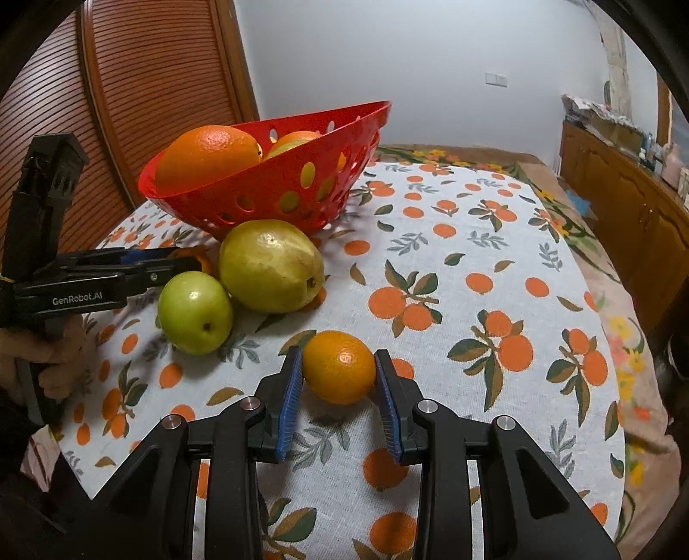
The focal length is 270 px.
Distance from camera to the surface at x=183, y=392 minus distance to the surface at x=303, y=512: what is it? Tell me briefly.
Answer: The surface at x=183, y=392 is farther by 5.1 cm.
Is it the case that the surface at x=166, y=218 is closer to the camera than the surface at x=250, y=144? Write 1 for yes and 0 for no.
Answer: 0
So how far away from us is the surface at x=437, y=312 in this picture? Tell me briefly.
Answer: The surface at x=437, y=312 sits about 15.8 cm away.
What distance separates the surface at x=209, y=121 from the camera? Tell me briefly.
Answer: Roughly 92.1 cm from the viewpoint.
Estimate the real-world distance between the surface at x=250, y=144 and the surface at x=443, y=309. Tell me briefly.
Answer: Approximately 18.1 cm.
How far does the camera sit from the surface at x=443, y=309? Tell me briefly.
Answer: About 15.9 cm.
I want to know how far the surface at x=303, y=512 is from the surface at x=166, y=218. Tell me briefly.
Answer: I get 41.5 cm.
